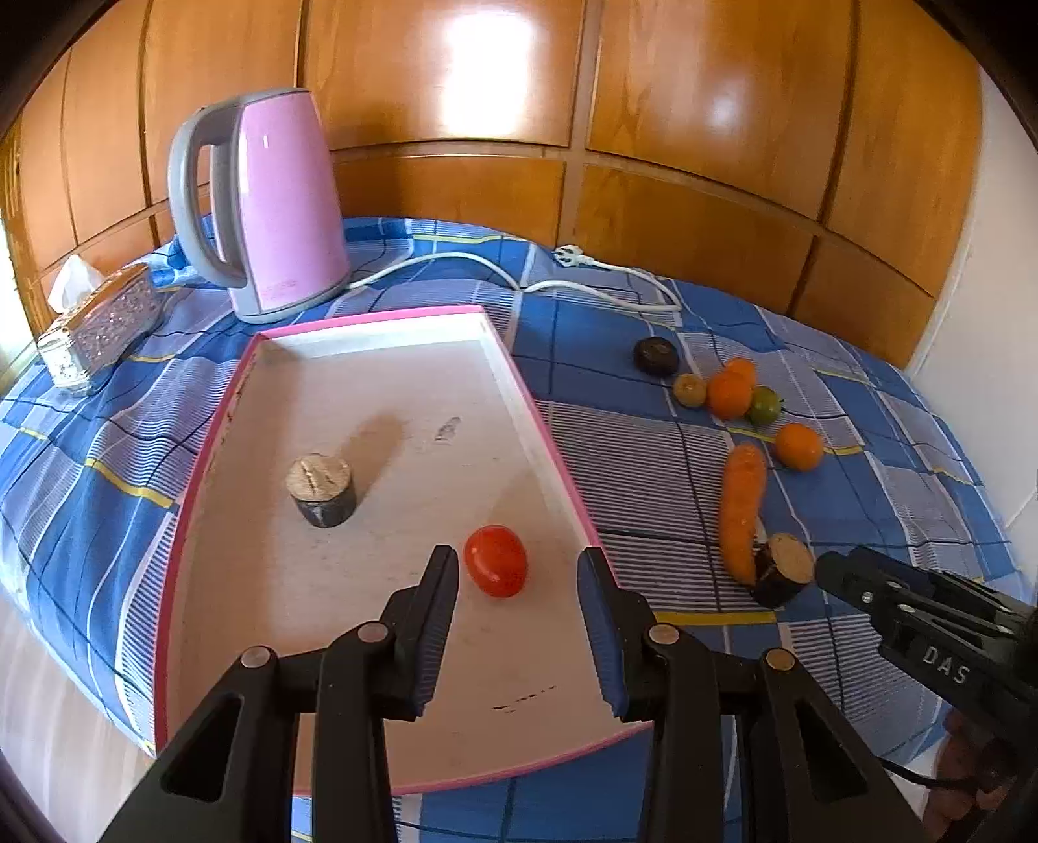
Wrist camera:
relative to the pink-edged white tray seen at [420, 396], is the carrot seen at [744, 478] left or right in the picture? right
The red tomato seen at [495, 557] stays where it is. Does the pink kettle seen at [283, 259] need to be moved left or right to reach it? right
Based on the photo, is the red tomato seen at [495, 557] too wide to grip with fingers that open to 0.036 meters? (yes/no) no
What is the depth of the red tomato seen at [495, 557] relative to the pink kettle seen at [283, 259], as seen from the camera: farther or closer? closer
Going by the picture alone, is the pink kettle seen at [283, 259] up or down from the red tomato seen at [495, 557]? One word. up
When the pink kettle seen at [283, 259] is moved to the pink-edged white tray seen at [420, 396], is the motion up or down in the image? down
